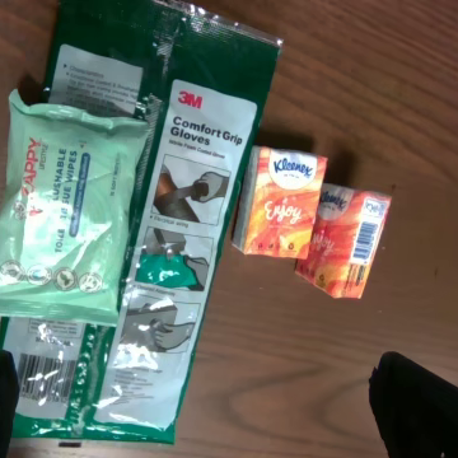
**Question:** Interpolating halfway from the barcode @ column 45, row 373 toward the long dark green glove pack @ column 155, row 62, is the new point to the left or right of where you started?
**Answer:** Right.

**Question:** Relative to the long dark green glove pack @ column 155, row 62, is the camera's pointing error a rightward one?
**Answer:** Yes.

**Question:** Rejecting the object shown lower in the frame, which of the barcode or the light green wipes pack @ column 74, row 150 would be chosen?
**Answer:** The light green wipes pack.

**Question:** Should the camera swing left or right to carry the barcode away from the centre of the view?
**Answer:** Right.

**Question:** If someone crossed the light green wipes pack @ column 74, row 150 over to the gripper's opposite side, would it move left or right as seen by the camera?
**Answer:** Right.

